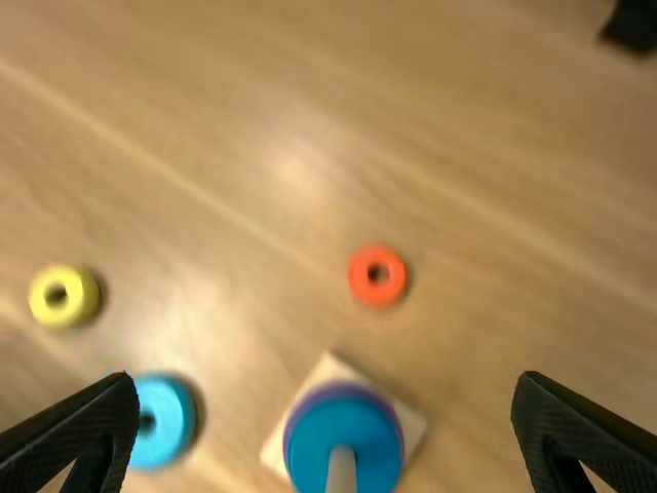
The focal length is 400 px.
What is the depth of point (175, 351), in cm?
30.2
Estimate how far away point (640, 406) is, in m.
0.28
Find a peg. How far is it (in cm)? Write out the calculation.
Location: (341, 469)
Opposite edges: (329, 469), (355, 469)
Span in the image = 355 - 329 = 26 px
Physical span ~ 1.4 cm
Distance = focal length * physical span / span in the image = 400 * 1.4 / 26 = 21.5 cm
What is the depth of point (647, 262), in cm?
29.8
